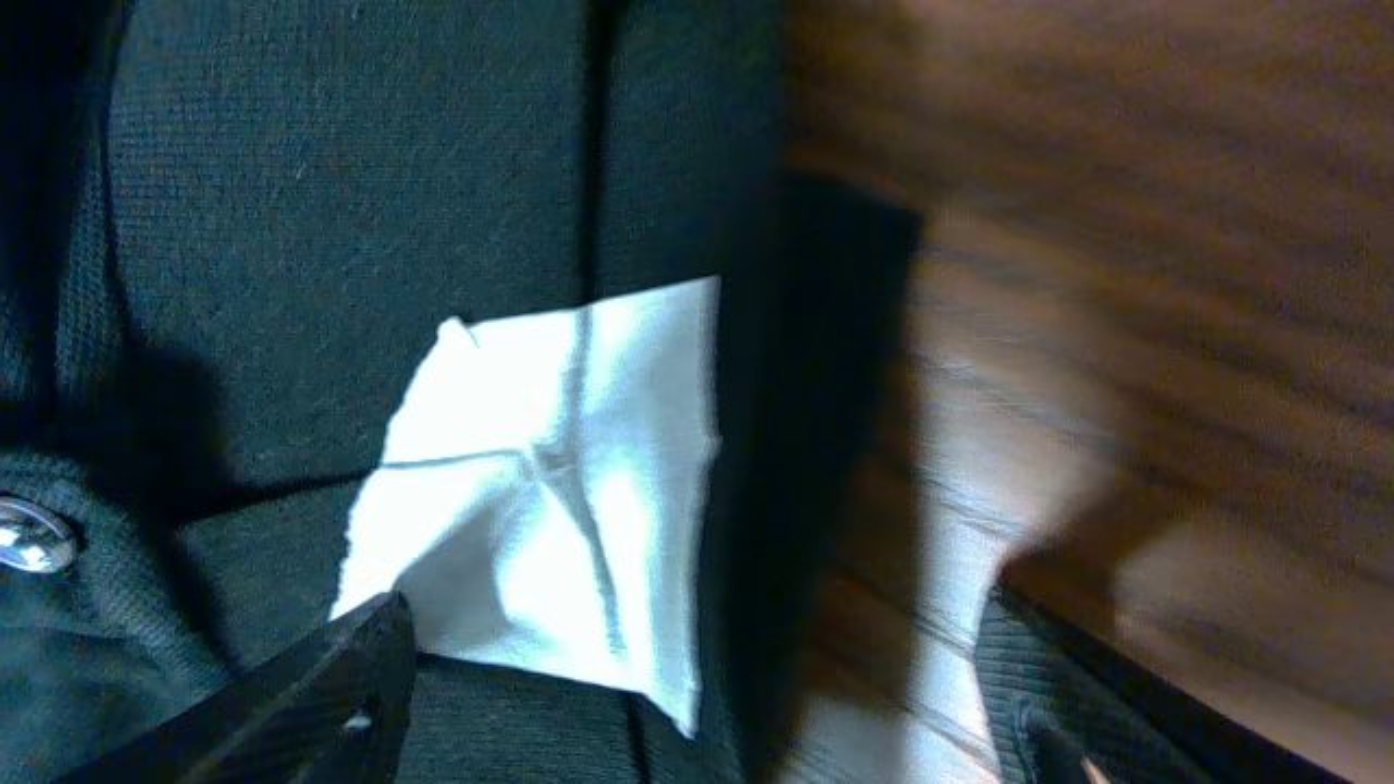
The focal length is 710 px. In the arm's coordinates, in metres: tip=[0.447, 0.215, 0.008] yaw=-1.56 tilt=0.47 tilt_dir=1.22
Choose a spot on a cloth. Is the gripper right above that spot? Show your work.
Cloth: pixel (526, 519)
Going straight down, the gripper lands at: (688, 648)
Offset right in the picture ≈ -0.018 m
Offset up in the picture ≈ 0.019 m
Picture right, in the arm's axes = (cos(yaw), sin(yaw)) = (cos(-1.56), sin(-1.56)) = (0.011, -1.000)
Picture up, in the arm's axes = (-sin(yaw), cos(yaw)) = (1.000, 0.011)
Move = offset right · picture right + offset up · picture up = -0.018 · (0.011, -1.000) + 0.019 · (1.000, 0.011) = (0.019, 0.018) m
Goal = tip + move = (0.447, 0.215) + (0.019, 0.018) = (0.466, 0.233) m
Distance to move = √(0.019² + 0.018²) = 0.026 m
Lined up (within 0.02 m)? 0.026 ≥ 0.02, so no
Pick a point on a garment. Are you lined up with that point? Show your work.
Garment: pixel (316, 175)
Going straight down, the gripper lands at: (688, 648)
Offset right in the picture ≈ -0.042 m
Offset up in the picture ≈ 0.060 m
Picture right, in the arm's axes = (cos(yaw), sin(yaw)) = (cos(-1.56), sin(-1.56)) = (0.011, -1.000)
Picture up, in the arm's axes = (-sin(yaw), cos(yaw)) = (1.000, 0.011)
Move = offset right · picture right + offset up · picture up = -0.042 · (0.011, -1.000) + 0.060 · (1.000, 0.011) = (0.060, 0.043) m
Goal = tip + move = (0.447, 0.215) + (0.060, 0.043) = (0.507, 0.258) m
Distance to move = √(0.060² + 0.043²) = 0.074 m
Lined up (within 0.02 m)? 0.074 ≥ 0.02, so no
